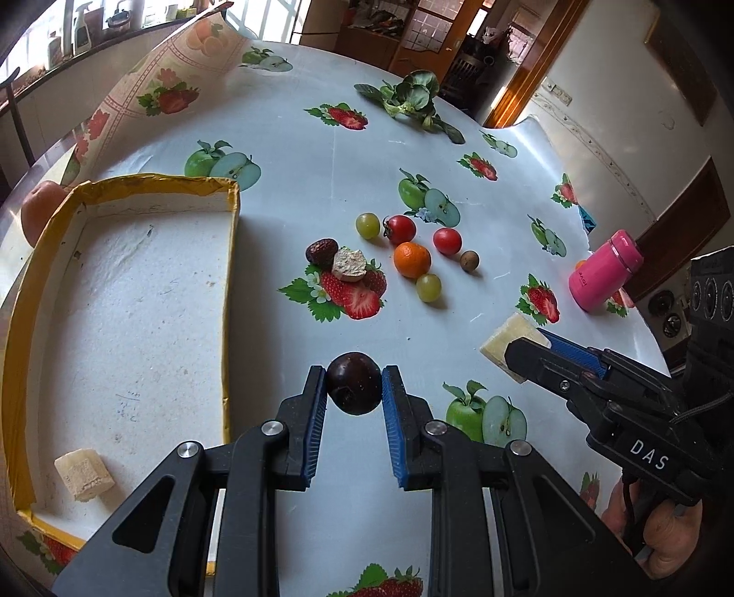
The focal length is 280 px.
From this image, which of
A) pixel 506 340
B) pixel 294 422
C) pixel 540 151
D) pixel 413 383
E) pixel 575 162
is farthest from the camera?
pixel 575 162

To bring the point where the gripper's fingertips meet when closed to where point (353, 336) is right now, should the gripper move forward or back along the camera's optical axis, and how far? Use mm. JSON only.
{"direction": "forward", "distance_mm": 93}

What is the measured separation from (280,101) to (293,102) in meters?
0.019

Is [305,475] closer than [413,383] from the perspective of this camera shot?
Yes

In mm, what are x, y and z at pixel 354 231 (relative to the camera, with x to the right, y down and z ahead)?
(2, -71, 280)

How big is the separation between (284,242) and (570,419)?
14.10 inches

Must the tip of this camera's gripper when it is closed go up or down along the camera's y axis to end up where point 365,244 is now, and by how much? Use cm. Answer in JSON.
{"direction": "up", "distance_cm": 9.1}

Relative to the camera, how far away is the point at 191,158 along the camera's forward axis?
25.4 cm

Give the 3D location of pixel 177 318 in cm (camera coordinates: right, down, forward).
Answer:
(-13.3, 1.3, 18.4)

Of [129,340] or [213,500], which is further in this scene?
[129,340]

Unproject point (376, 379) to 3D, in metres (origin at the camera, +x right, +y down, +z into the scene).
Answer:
(0.010, 0.033, 0.118)

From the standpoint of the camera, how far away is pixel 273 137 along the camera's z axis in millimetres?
292

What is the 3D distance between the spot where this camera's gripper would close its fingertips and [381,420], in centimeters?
8.2

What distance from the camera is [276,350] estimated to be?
0.656 feet

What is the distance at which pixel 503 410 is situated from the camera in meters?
0.216

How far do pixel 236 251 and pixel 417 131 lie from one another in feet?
1.183

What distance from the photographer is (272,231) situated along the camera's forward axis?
0.251 m

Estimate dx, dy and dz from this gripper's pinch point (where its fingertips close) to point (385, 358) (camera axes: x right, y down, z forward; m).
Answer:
(0.026, 0.010, 0.089)

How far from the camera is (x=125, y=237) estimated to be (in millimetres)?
197

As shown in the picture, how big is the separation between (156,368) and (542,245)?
20.37 inches

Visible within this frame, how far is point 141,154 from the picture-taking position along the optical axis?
0.237 m

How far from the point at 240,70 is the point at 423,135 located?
323 millimetres

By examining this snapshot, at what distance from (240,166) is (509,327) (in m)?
0.297

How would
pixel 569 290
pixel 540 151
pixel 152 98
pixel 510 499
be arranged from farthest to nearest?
1. pixel 540 151
2. pixel 569 290
3. pixel 152 98
4. pixel 510 499

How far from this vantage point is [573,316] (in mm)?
317

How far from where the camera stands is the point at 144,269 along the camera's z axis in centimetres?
19.3
